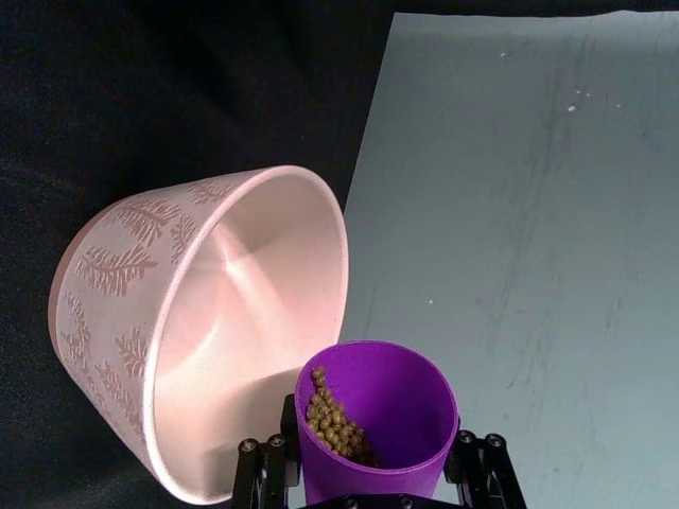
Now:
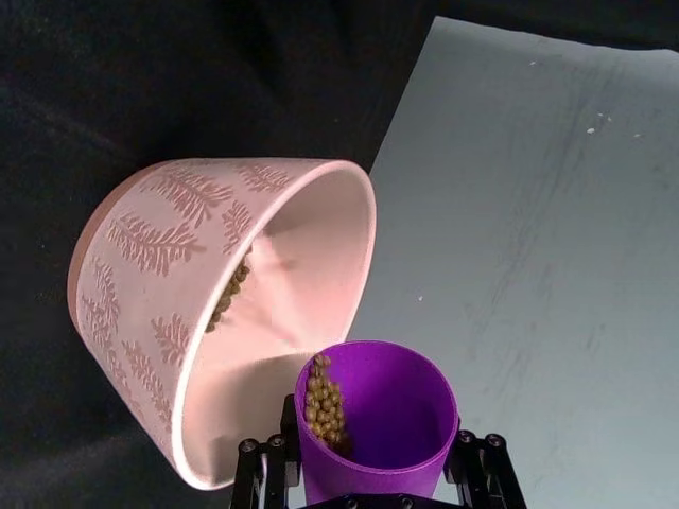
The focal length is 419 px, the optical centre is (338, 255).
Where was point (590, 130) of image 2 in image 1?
[571, 109]
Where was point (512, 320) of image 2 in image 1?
[526, 309]
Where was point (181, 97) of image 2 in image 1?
[138, 134]
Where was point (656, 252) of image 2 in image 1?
[659, 218]
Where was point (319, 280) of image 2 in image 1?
[302, 289]
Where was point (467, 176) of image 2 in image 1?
[456, 174]
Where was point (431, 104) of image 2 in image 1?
[410, 110]
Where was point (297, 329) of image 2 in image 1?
[288, 341]
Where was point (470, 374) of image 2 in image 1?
[493, 370]
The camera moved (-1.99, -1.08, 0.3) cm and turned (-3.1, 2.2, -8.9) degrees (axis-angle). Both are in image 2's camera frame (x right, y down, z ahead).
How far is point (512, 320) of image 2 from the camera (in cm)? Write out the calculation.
Same point in image 1: (526, 309)
Lens distortion: small
Corrected for the turn = (526, 309) rotated by (3.1, -2.2, 8.9) degrees = (497, 312)
Parallax in x = 497 - 512 = -15 px
Pixels from centre = 497 - 338 = 159 px
Depth = (focal length * move right - pixels from centre * move ahead) / parallax = (419 * (-1.99) - 159 * 0.3) / (-15) = (-833.81 - 47.7) / (-15) = -881.51 / (-15) = 58.8 cm
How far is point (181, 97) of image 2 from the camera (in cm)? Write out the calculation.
Same point in image 1: (138, 134)
Lens distortion: small
Corrected for the turn = (138, 134) rotated by (3.1, -2.2, 8.9) degrees = (138, 74)
Parallax in x = 138 - 181 = -43 px
Pixels from centre = 138 - 338 = -200 px
Depth = (focal length * move right - pixels from centre * move ahead) / parallax = (419 * (-1.99) - (-200) * 0.3) / (-43) = (-833.81 - (-60)) / (-43) = -773.81 / (-43) = 18.0 cm
